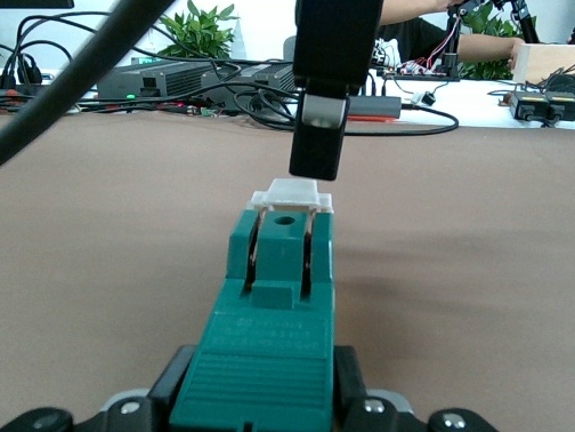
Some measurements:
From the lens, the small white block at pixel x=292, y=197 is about 8.1 in away.
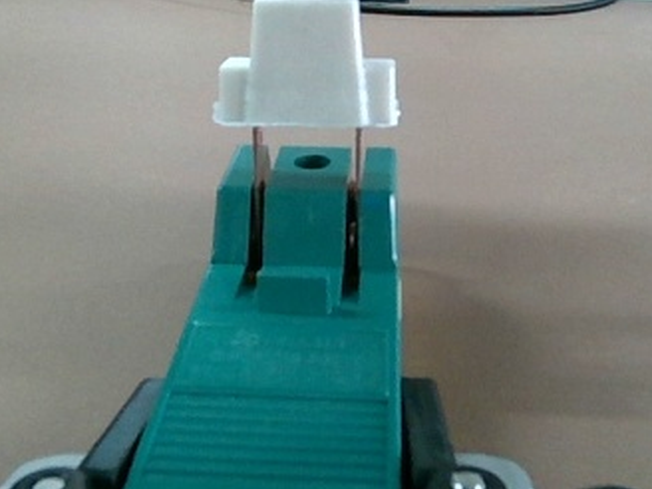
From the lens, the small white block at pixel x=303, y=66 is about 6.6 in away.
